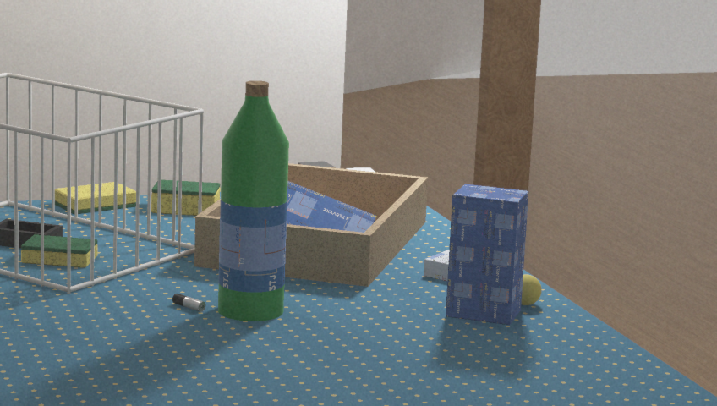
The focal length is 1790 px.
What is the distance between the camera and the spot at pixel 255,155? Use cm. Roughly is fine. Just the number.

230

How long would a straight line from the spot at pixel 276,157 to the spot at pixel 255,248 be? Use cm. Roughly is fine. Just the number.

12

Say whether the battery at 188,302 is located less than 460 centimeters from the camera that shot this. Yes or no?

yes

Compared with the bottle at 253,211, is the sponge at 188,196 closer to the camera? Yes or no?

no

